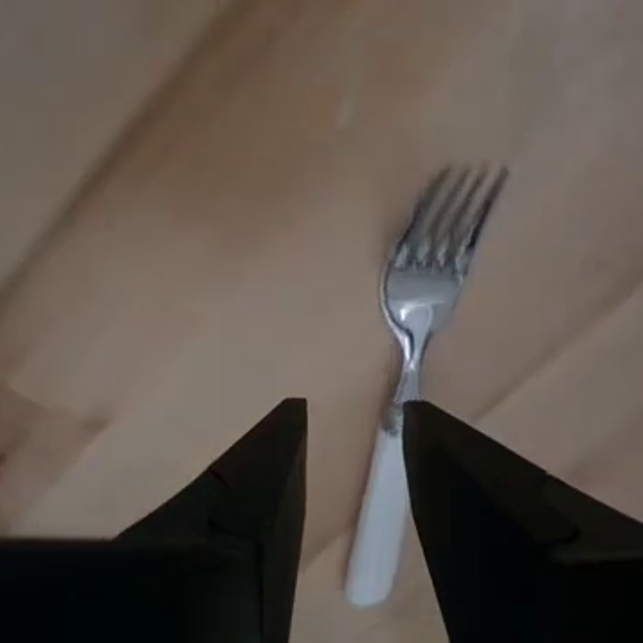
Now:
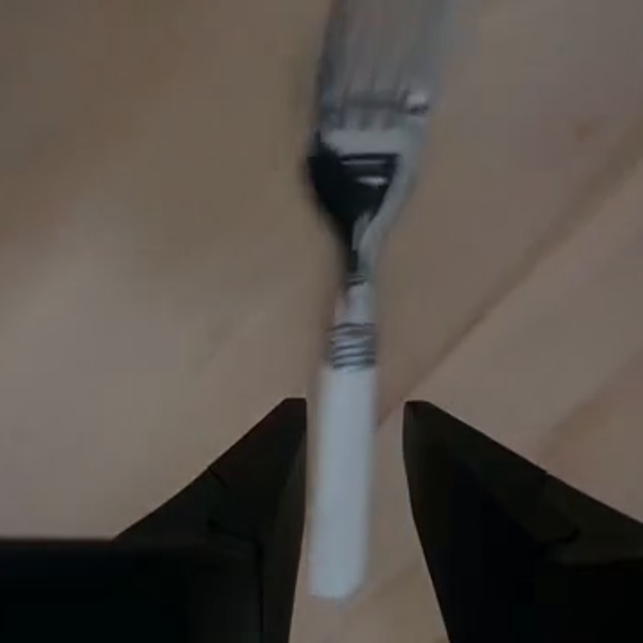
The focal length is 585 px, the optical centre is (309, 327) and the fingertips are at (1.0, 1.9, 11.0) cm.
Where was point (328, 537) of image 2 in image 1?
[365, 551]
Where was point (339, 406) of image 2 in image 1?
[387, 458]
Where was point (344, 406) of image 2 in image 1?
[395, 463]
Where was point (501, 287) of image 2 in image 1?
[521, 377]
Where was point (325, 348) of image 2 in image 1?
[382, 419]
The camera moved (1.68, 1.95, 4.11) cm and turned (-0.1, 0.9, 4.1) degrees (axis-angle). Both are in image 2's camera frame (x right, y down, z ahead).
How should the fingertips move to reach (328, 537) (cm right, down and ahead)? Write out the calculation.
Same point in image 1: (365, 551)
Lens distortion: small
Without the rotation = (365, 551) rotated by (0.1, -0.9, -4.1) degrees = (372, 545)
Shift in x = 372 - 328 = 44 px
Pixels from centre = 372 - 309 = 63 px
Depth = (focal length * move right - pixels from centre * move ahead) / shift = (585 * 1.68 - 63 * 4.11) / 44 = (982.8 - 258.93) / 44 = 723.87 / 44 = 16.5 cm
Right of the camera = (x - centre x) * depth / focal length = (328 - 309) * 16.5 / 585 = 0.5 cm
Down from the camera = (y - centre y) * depth / focal length = (537 - 327) * 16.5 / 585 = 5.9 cm
From the fingertips = (right, down, depth) - fingertips = (0.5, 5.9, 16.5) - (1.0, 1.9, 11.0) = (-0.5, 4.0, 5.5) cm
Is that point where the fingertips would close? no
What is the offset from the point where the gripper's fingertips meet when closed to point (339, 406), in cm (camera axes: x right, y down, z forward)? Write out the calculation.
Same point in image 1: (387, 458)
Lens distortion: small
Without the rotation = (387, 458) rotated by (0.1, -0.9, -4.1) degrees = (387, 451)
Shift in x = 387 - 339 = 48 px
Pixels from centre = 387 - 309 = 78 px
Depth = (focal length * move right - pixels from centre * move ahead) / shift = (585 * 1.68 - 78 * 4.11) / 48 = (982.8 - 320.58) / 48 = 662.22 / 48 = 13.8 cm
Right of the camera = (x - centre x) * depth / focal length = (339 - 309) * 13.8 / 585 = 0.7 cm
Down from the camera = (y - centre y) * depth / focal length = (406 - 327) * 13.8 / 585 = 1.9 cm
From the fingertips = (right, down, depth) - fingertips = (0.7, 1.9, 13.8) - (1.0, 1.9, 11.0) = (-0.3, 0.0, 2.8) cm
Is that point where the fingertips would close? no
